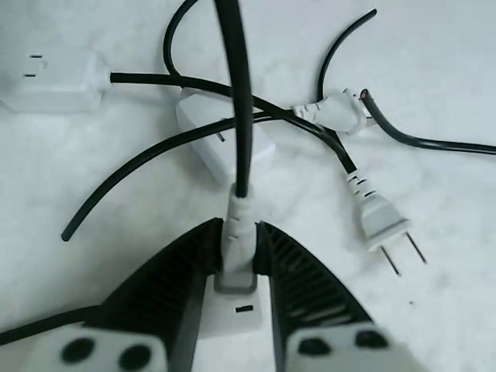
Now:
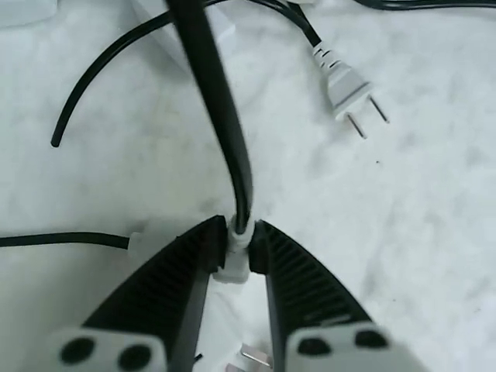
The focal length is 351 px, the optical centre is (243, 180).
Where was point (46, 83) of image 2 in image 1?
[72, 173]
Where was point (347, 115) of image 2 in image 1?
[381, 247]
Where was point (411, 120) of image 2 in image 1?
[446, 260]
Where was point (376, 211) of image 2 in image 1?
hidden
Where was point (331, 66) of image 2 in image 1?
[366, 195]
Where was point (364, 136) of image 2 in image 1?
[399, 274]
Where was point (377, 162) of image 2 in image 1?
[411, 303]
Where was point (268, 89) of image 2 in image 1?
[299, 209]
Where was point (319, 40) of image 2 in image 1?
[355, 168]
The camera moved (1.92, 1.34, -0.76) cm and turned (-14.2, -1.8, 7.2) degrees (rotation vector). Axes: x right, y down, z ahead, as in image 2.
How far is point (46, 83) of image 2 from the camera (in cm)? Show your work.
Match in image 1: (72, 173)
Lens distortion: small
Without the rotation = (72, 173) rotated by (14.2, 1.8, -7.2) degrees = (76, 106)
Parallax in x = 76 - 46 = 30 px
Pixels from centre = 76 - 243 = -167 px
Depth = (focal length * move right - pixels from centre * move ahead) / parallax = (351 * 1.92 - (-167) * (-0.76)) / 30 = (673.92 - 126.92) / 30 = 547 / 30 = 18.2 cm
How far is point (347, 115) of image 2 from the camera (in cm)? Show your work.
Match in image 1: (381, 247)
Lens distortion: small
Without the rotation = (381, 247) rotated by (14.2, 1.8, -7.2) degrees = (394, 141)
Parallax in x = 394 - 347 = 47 px
Pixels from centre = 394 - 243 = 151 px
Depth = (focal length * move right - pixels from centre * move ahead) / parallax = (351 * 1.92 - 151 * (-0.76)) / 47 = (673.92 - (-114.76)) / 47 = 788.68 / 47 = 16.8 cm
